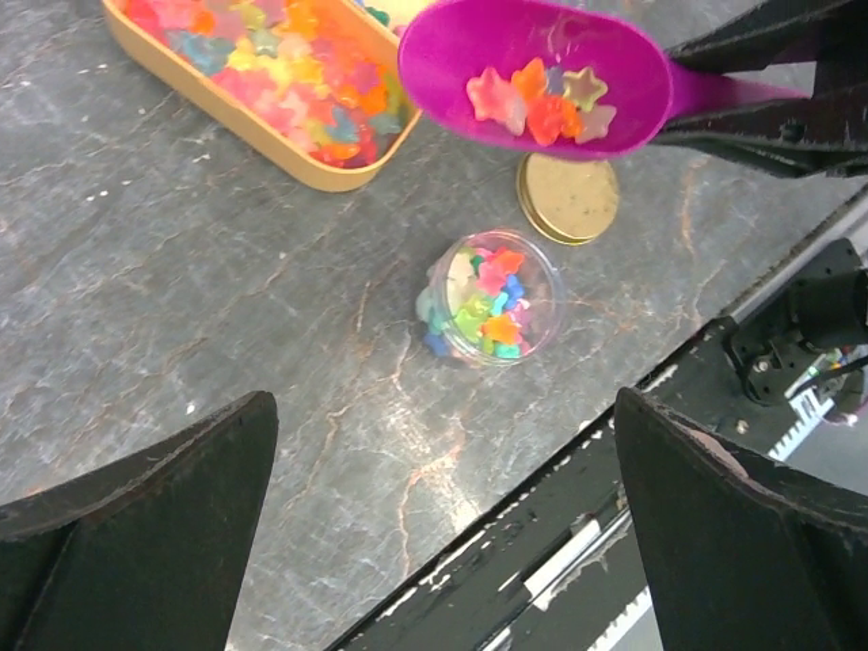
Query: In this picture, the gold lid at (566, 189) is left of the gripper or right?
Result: Pretty sure it's right.
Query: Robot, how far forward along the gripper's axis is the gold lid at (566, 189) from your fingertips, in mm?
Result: Approximately 278 millimetres.
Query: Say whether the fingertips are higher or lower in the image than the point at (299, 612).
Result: In the image, the fingertips appear higher than the point at (299, 612).
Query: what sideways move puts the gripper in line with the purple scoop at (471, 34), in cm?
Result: 1.1 centimetres to the right, more or less.
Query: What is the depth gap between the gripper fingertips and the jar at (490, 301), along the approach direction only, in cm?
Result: Close to 16.2 centimetres.
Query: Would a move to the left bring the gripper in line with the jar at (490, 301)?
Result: no
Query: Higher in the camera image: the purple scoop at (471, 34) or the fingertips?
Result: The purple scoop at (471, 34) is higher in the camera image.
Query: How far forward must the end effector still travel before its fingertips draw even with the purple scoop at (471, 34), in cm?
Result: Approx. 15.2 centimetres.
